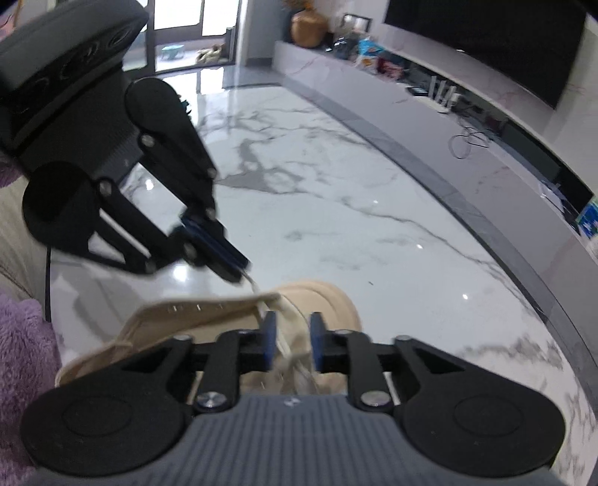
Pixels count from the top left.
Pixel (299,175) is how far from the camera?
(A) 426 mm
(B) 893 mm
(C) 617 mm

A

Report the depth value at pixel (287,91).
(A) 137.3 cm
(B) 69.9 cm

B

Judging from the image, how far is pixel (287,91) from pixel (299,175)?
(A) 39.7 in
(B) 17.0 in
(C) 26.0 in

B

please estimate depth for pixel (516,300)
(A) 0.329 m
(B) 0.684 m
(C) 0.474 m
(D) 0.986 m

A

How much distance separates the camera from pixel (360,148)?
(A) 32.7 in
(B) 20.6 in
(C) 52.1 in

B

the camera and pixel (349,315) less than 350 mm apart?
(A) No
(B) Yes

B

